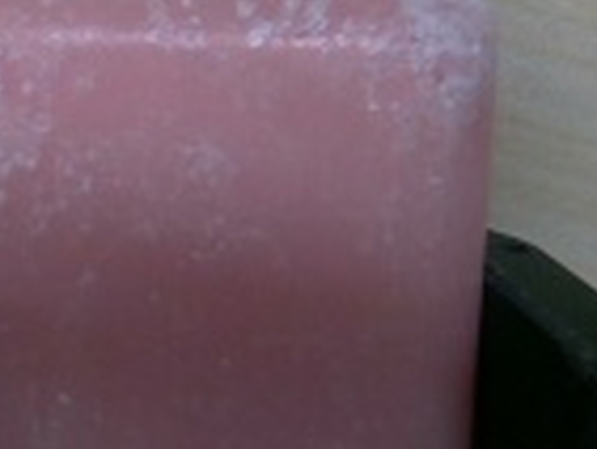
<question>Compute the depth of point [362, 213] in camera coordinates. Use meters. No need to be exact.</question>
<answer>0.08</answer>
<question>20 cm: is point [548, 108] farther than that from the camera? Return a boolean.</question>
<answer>false</answer>
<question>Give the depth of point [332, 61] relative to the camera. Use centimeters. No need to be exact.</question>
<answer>7</answer>
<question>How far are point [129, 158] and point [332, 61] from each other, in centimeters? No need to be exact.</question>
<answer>2</answer>
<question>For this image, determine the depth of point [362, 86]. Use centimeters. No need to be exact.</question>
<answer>7</answer>
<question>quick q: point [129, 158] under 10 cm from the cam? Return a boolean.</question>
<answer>true</answer>
